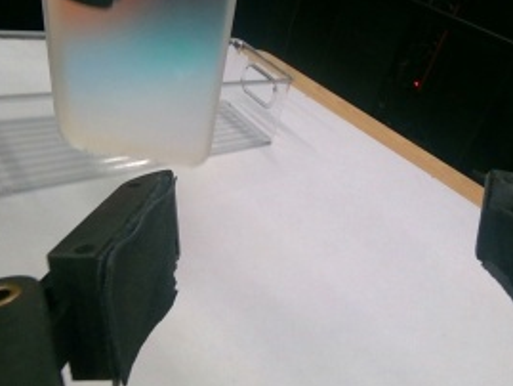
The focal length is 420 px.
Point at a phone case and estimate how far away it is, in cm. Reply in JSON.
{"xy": [136, 52], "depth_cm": 17.1}
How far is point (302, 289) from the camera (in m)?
0.281
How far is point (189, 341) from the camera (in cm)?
22.8
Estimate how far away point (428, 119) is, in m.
2.047
